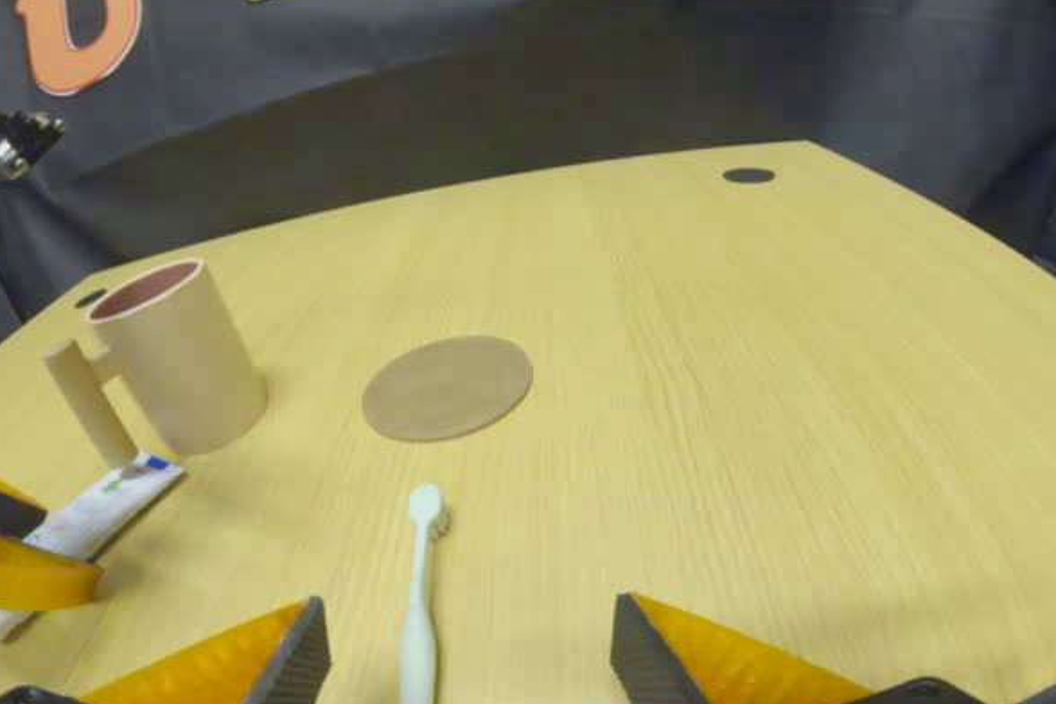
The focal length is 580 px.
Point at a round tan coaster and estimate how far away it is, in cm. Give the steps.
Location: (446, 385)
Opposite edges: (365, 416), (528, 361)
Apparent size = sqrt((528 - 365)**2 + (416 - 361)**2) = 172 px
Real size ~ 9.0 cm
Distance = focal length * real size / apparent size = 580 * 9.0 / 172 = 30.3 cm
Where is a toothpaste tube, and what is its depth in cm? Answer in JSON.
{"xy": [79, 528], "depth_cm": 23.6}
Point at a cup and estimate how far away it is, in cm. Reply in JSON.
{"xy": [158, 322], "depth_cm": 24.9}
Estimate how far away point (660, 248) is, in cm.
38.8
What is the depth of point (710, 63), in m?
0.529
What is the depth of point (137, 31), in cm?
58.4
